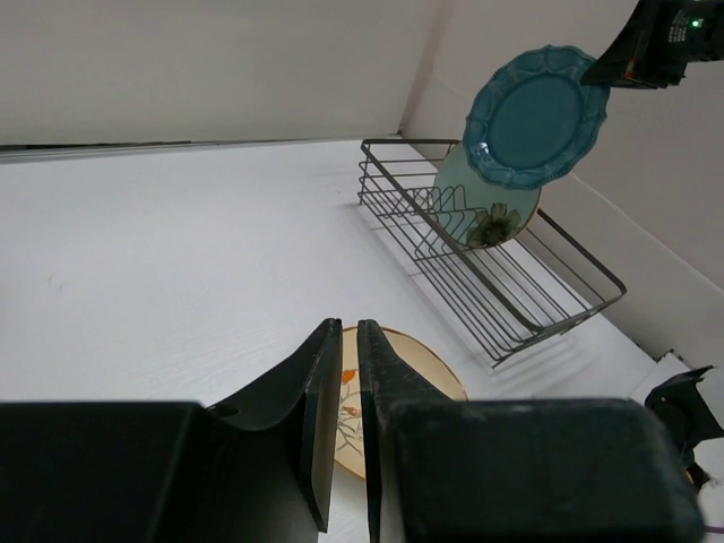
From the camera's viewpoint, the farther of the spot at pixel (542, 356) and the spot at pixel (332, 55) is the spot at pixel (332, 55).
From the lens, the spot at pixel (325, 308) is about 57.4 centimeters away.
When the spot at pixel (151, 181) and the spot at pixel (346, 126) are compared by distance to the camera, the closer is the spot at pixel (151, 181).
